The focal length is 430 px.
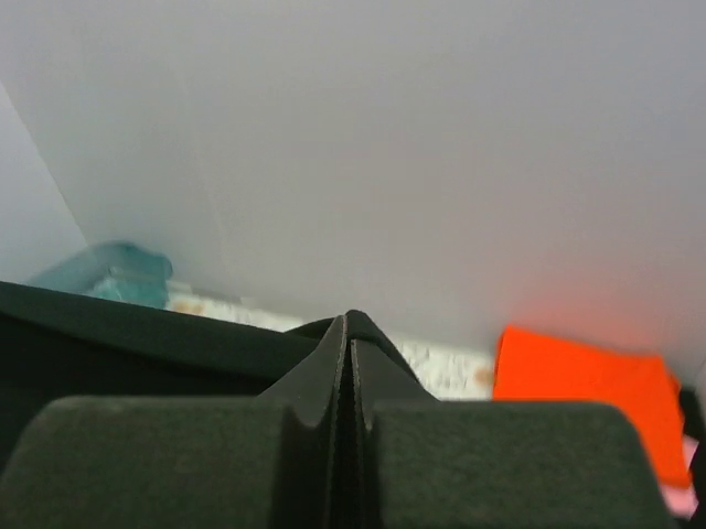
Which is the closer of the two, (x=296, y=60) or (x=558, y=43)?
(x=558, y=43)

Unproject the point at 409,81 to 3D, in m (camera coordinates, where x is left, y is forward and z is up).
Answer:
(-0.070, 0.537, 0.235)

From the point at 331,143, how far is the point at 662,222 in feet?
1.461

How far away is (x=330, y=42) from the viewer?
0.541 m

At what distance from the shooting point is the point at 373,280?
0.762 m

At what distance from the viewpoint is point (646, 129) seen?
481mm

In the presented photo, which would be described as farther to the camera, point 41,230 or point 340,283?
point 41,230

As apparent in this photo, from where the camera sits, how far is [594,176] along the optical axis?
531 mm

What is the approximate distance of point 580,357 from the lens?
628 mm

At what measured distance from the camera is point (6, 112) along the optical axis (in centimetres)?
78.5

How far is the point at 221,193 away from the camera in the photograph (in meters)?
0.761

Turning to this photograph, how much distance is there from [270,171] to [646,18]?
20.06 inches

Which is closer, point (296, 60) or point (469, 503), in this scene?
point (469, 503)

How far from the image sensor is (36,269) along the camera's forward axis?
887 millimetres

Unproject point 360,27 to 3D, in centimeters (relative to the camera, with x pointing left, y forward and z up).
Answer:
(-0.8, 51.8, 29.2)

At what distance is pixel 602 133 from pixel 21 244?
1.016 m

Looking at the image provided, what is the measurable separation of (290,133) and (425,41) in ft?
0.766

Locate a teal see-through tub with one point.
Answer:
(116, 273)
